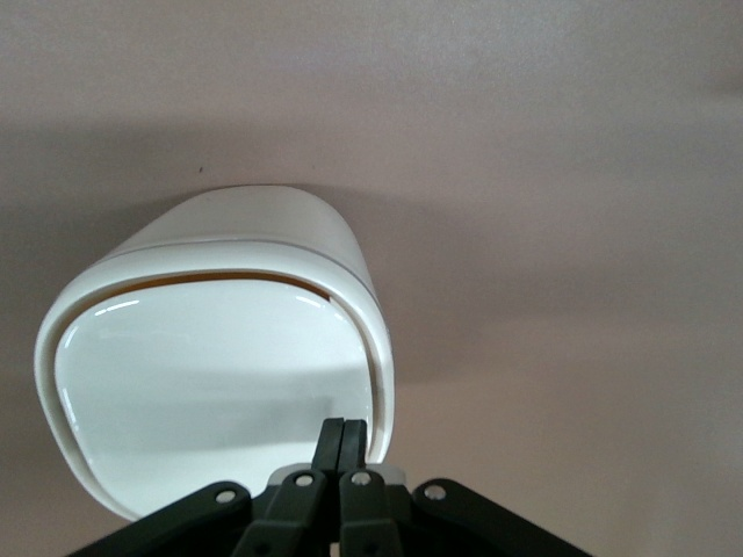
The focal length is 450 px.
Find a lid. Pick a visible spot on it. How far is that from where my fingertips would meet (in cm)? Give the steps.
Where the fingertips would meet: at (348, 433), depth ≈ 15.5 cm
Lid: at (200, 383), depth ≈ 16.3 cm
Forward = object depth - fingertip depth = 16.3 - 15.5 = 0.8 cm
Right of the fingertips ≈ -5.5 cm
Down from the fingertips ≈ -1.5 cm
Total distance = √(forward² + right² + down²) = √(0.8² + (-5.5)² + (-1.5)²) = 5.8 cm
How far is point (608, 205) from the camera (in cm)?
29.3
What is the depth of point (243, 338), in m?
0.157
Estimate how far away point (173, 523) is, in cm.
9.2
